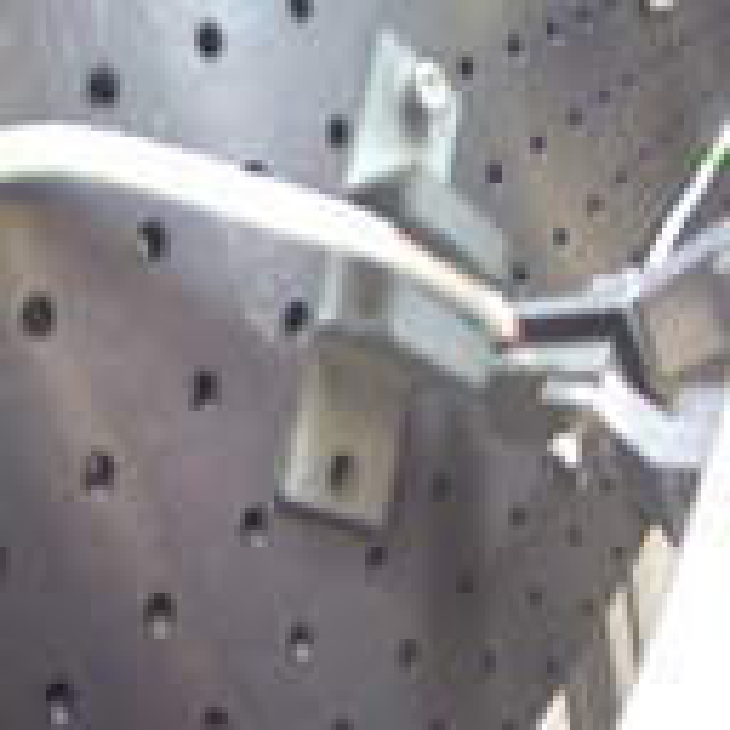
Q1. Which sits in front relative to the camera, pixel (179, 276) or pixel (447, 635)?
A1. pixel (179, 276)

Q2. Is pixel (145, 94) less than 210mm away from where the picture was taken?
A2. Yes

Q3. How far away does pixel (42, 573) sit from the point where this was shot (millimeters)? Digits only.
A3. 98

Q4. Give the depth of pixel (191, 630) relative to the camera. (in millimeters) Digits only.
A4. 117

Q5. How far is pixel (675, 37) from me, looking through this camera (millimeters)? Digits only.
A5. 258

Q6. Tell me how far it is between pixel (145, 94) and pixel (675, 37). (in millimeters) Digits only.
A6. 262

